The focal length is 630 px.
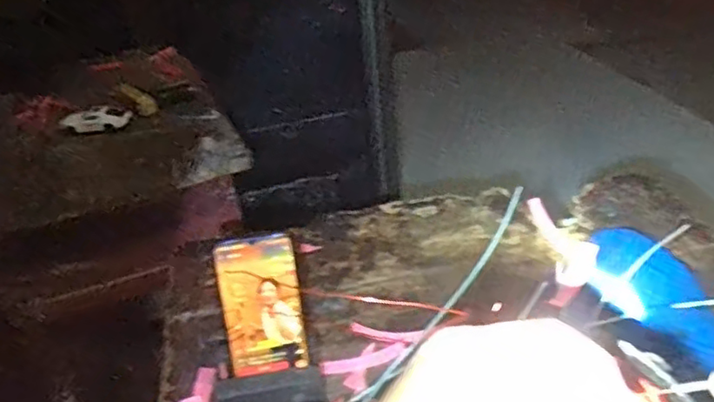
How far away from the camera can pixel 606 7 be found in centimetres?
221.9

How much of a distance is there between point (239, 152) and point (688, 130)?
1676 millimetres

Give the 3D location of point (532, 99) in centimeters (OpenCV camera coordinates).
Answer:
(62.1, -35.9, 225.1)

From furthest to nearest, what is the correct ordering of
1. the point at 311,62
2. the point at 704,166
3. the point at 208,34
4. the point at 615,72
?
the point at 615,72 → the point at 704,166 → the point at 311,62 → the point at 208,34

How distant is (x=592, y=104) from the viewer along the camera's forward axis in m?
2.186

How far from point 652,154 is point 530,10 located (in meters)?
0.643

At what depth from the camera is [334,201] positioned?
1449 millimetres

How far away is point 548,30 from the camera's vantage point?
7.296ft

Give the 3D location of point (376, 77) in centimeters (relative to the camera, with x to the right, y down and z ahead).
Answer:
(4.2, -26.5, 135.9)

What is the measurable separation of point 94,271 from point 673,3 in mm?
2048

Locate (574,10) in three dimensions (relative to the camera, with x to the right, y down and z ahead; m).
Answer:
(0.758, -0.664, 2.210)

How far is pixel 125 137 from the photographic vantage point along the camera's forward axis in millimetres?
1012

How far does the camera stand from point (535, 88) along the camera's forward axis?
7.391ft

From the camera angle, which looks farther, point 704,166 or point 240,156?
point 704,166

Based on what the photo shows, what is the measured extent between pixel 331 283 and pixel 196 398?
23.1 centimetres

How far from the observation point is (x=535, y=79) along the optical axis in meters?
2.250

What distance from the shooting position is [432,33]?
226.0 cm

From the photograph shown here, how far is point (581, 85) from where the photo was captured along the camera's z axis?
2.231 m

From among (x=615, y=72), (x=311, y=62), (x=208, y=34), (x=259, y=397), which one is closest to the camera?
(x=259, y=397)

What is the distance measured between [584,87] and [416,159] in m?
0.635

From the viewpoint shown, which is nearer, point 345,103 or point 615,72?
point 345,103

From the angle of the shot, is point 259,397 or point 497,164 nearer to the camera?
point 259,397

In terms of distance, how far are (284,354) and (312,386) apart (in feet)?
0.138
